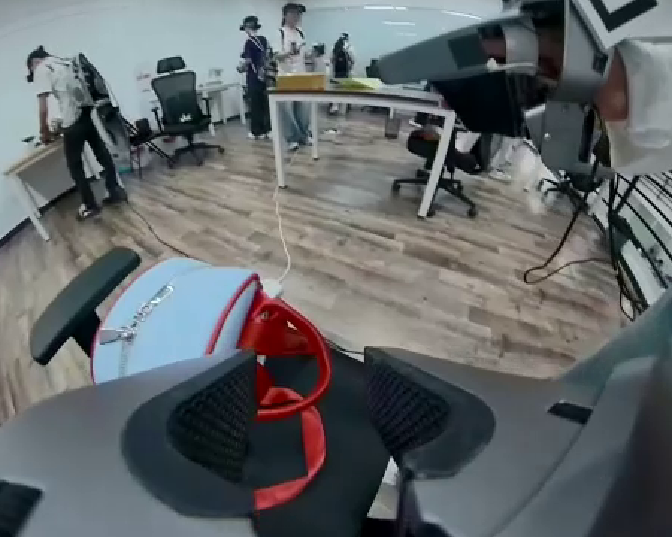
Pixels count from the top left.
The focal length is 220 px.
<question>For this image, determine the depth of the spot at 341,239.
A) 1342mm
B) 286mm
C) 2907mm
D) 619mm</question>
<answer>A</answer>
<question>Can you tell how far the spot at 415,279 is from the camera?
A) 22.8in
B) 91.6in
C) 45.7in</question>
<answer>C</answer>
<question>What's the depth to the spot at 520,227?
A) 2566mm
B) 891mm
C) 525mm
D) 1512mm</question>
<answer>D</answer>
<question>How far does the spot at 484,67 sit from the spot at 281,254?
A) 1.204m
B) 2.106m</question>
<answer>A</answer>
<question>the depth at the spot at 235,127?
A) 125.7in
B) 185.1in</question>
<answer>A</answer>
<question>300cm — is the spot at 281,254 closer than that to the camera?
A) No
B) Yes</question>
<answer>B</answer>
